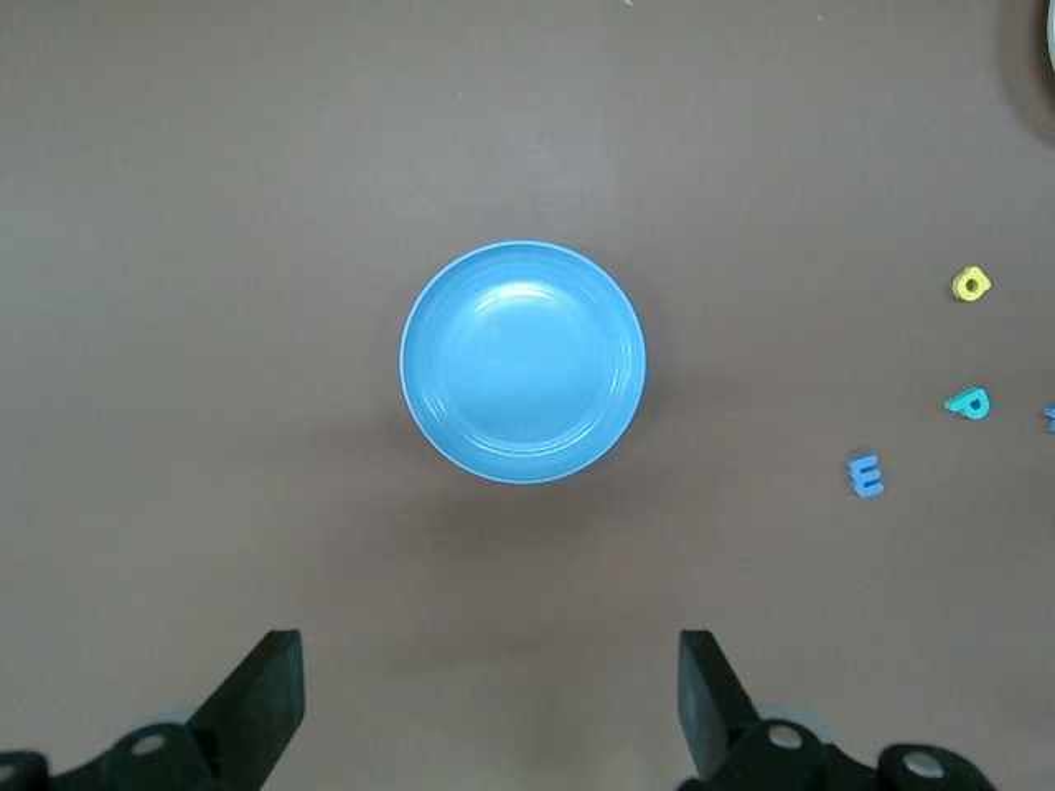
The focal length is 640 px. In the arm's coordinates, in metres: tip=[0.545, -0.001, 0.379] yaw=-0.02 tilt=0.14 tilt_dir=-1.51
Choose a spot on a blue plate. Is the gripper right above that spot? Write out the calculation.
Blue plate: pixel (523, 361)
Where the gripper would land: (514, 375)
Gap right in the image ~ 0.008 m
Gap up in the image ~ 0.011 m
Image right, in the arm's axes = (cos(yaw), sin(yaw)) = (cos(-0.02), sin(-0.02)) = (1.000, -0.020)
Image up, in the arm's axes = (-sin(yaw), cos(yaw)) = (0.020, 1.000)
Move = gap right * image right + gap up * image up = 0.008 * (1.000, -0.020) + 0.011 * (0.020, 1.000) = (0.008, 0.011) m
Goal = tip + move = (0.545, -0.001) + (0.008, 0.011) = (0.553, 0.010) m
Distance to move = sqrt(0.008**2 + 0.011**2) = 0.014 m
Lined up (within 0.02 m)? 0.014 < 0.02, so yes
